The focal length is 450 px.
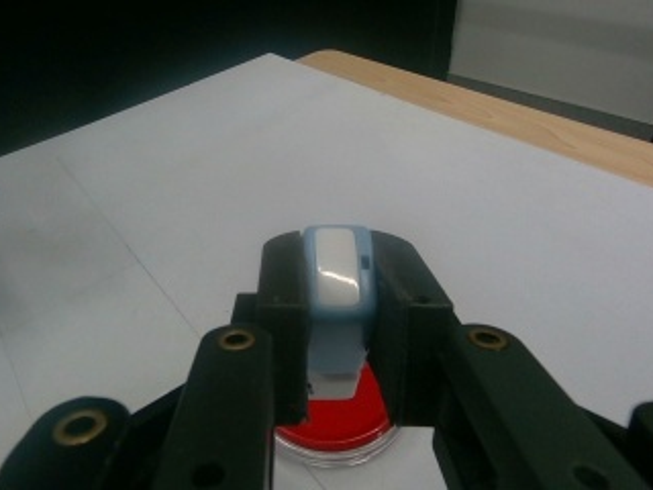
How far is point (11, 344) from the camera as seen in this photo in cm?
25.1

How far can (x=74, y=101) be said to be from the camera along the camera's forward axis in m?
0.556

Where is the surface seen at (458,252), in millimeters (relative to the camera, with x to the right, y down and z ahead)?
(82, 5, 286)

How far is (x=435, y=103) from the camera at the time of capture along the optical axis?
0.481m

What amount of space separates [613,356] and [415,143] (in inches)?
8.72

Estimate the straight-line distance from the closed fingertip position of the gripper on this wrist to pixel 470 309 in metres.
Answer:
0.163

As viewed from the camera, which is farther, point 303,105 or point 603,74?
point 603,74

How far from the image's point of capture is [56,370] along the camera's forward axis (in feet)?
0.776

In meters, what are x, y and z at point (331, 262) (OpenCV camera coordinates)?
(0.001, 0.004, 0.091)

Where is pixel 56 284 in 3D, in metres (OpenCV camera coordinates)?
(-0.182, 0.027, 0.285)

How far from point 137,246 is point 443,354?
28.2 centimetres

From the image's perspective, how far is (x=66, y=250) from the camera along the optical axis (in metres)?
0.311

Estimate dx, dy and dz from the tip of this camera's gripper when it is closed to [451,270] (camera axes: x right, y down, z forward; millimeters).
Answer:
(75, 9, 163)

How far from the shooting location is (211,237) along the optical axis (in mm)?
312

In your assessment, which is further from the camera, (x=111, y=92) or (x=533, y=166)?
(x=111, y=92)

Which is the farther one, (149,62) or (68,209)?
(149,62)

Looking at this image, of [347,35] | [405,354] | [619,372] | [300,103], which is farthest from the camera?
[347,35]

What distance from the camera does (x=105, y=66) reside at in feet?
1.888

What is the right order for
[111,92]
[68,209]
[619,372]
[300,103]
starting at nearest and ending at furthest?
[619,372], [68,209], [300,103], [111,92]

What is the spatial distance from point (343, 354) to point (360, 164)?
289mm

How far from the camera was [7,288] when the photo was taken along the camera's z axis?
28.6 centimetres

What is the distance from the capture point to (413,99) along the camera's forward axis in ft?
1.604

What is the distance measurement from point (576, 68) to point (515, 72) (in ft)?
0.615

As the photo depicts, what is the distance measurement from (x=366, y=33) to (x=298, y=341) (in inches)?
43.87

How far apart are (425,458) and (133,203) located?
0.923 ft

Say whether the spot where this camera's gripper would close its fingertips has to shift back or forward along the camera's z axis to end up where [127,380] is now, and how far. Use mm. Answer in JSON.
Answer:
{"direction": "forward", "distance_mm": 117}

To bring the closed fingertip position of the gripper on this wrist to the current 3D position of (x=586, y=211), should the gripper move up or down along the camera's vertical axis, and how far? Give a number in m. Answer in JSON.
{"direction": "up", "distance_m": 0.029}
